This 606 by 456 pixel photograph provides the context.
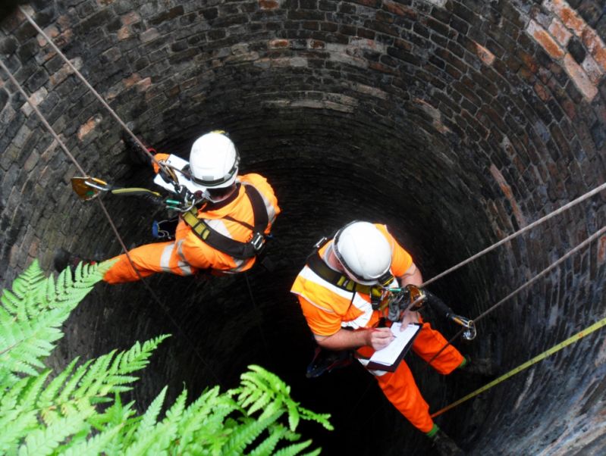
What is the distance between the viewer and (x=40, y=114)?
368cm

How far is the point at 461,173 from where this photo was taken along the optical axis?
4.95 meters

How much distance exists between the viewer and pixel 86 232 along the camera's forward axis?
191 inches

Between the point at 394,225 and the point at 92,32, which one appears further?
the point at 394,225

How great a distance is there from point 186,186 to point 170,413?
255 centimetres

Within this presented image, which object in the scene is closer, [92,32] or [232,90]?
[92,32]

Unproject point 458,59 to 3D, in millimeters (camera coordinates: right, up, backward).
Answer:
(1258, 1366, -4312)

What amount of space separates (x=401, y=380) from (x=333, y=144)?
8.63 feet

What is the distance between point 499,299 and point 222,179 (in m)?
2.73

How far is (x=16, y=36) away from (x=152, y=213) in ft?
8.04

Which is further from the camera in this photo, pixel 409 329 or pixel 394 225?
pixel 394 225

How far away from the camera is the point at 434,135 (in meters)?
4.99

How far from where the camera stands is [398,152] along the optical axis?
5.46 m

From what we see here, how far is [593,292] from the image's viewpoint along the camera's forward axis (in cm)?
338

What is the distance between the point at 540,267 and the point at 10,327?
3.64 metres

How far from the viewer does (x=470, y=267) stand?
17.6 ft

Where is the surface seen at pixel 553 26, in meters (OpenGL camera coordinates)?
(1.68, 1.36, -3.57)

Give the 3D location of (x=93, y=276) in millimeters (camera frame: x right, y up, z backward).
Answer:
(-1046, -241, -2664)

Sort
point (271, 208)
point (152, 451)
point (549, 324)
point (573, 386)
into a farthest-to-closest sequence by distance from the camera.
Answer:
1. point (271, 208)
2. point (549, 324)
3. point (573, 386)
4. point (152, 451)

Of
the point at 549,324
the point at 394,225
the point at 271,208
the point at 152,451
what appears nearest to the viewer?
the point at 152,451

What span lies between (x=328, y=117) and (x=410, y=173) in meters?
1.04

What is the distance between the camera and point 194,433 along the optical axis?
2090 millimetres

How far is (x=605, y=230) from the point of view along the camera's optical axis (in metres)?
3.34
